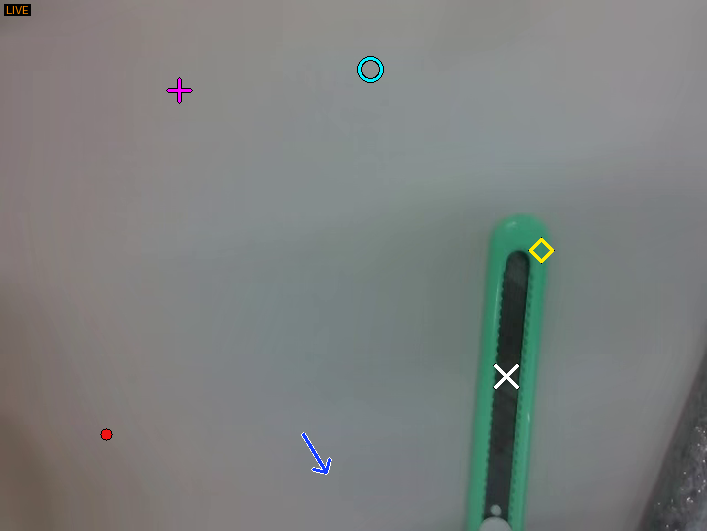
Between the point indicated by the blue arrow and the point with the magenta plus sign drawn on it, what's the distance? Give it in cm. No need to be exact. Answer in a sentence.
The distance separating the point indicated by the blue arrow and the point with the magenta plus sign drawn on it is roughly 12 centimeters.

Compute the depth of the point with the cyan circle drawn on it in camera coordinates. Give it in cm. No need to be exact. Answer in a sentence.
In this image, the depth of the point with the cyan circle drawn on it is roughly 19 centimeters.

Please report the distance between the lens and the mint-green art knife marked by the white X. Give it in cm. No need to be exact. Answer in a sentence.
Relative to the camera, the mint-green art knife marked by the white X sits at a depth of 19 centimeters.

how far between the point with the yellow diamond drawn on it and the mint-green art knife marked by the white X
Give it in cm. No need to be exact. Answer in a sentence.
In the real scene, the point with the yellow diamond drawn on it and the mint-green art knife marked by the white X are separated by 4 centimeters, point to point.

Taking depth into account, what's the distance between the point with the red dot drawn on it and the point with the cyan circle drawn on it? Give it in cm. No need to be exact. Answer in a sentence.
A string stretched from the point with the red dot drawn on it to the point with the cyan circle drawn on it would measure 13 centimeters.

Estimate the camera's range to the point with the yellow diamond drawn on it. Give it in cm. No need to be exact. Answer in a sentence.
The distance between the camera and the point with the yellow diamond drawn on it comes out to 19 centimeters.

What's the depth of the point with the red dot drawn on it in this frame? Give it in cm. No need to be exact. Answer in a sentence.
The distance between the lens and the point with the red dot drawn on it is 21 centimeters.

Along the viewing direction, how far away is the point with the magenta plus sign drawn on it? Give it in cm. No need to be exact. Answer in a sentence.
The point with the magenta plus sign drawn on it sits 20 centimeters from the camera.

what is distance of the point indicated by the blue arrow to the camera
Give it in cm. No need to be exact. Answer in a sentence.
The scene depth at the point indicated by the blue arrow is 20 centimeters.

